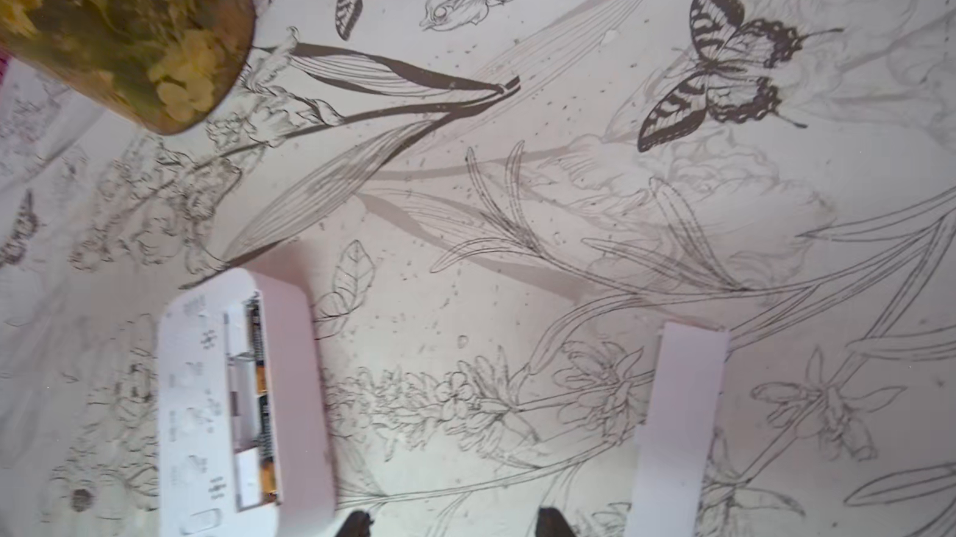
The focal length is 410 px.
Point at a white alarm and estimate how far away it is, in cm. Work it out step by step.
Location: (248, 489)
Endpoints: (158, 424), (324, 419)
Apparent size = √((324 - 158)² + (424 - 419)²) = 166 px
True size ≈ 8.6 cm
Depth = focal length · true size / apparent size = 410 · 8.6 / 166 = 21.2 cm
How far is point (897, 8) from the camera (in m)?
0.18
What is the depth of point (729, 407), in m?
0.17
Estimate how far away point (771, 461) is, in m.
0.16
